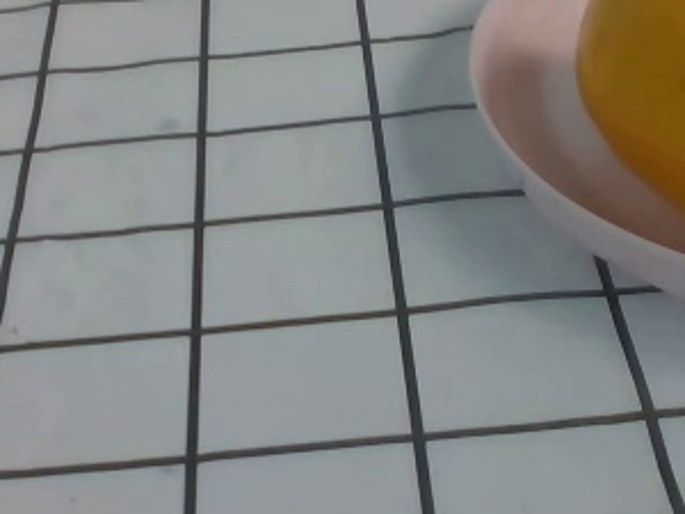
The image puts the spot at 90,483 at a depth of 29.1 centimetres.
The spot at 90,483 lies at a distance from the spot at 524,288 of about 10.9 centimetres.
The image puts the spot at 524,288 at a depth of 32.3 centimetres.
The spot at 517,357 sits 30.6 centimetres from the camera.
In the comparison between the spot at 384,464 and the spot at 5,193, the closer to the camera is the spot at 384,464.
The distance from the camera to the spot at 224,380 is 31.0 centimetres.
